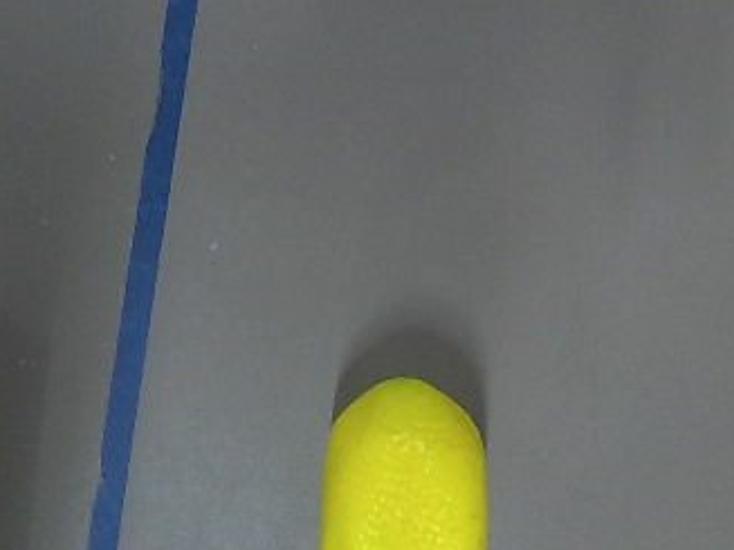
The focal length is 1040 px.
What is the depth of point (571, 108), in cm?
35.2
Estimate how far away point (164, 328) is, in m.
0.347
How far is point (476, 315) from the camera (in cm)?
35.0
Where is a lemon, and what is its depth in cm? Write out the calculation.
Position in the image: (402, 519)
Edges: (322, 521), (488, 521)
Apparent span = 488 - 322 = 166 px
True span ≈ 5.0 cm
Depth = focal length × true span / apparent span = 1040 × 5.0 / 166 = 31.3 cm
